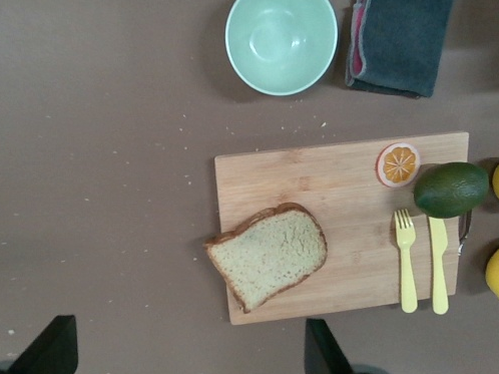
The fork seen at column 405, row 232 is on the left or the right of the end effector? right
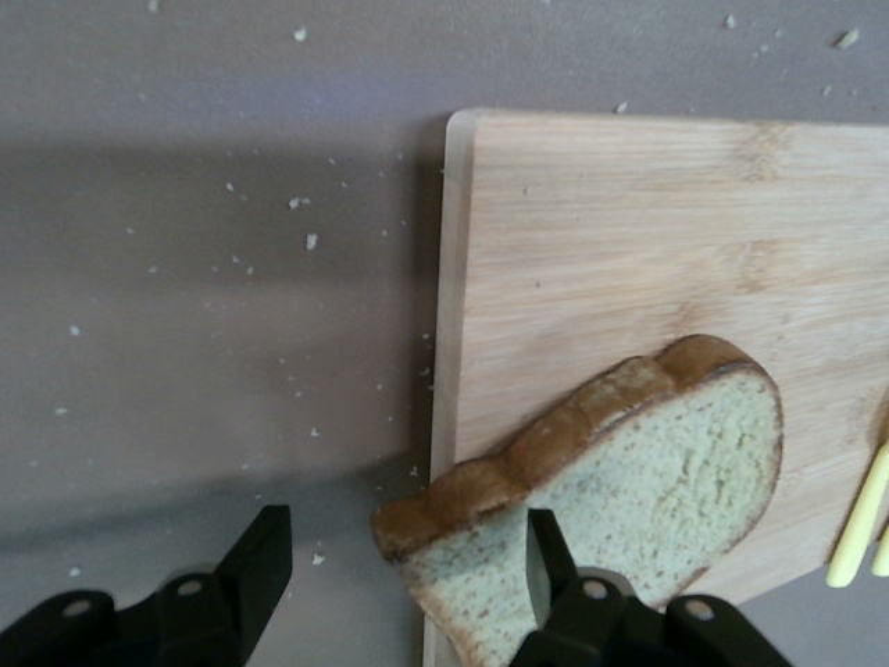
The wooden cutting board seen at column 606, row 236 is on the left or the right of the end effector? right
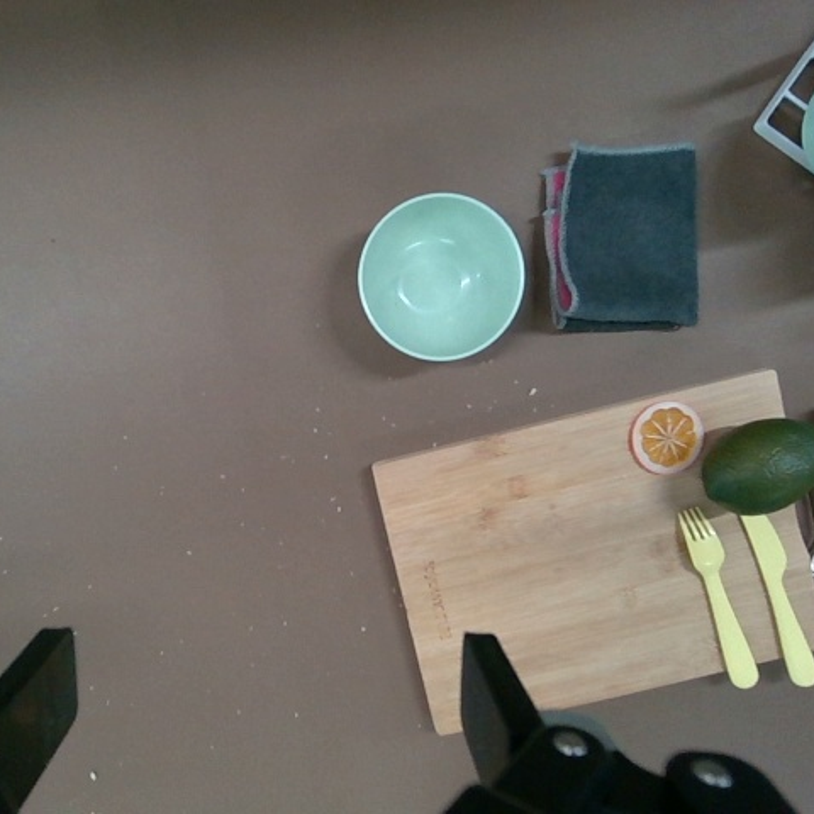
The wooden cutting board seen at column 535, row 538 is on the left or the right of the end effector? right
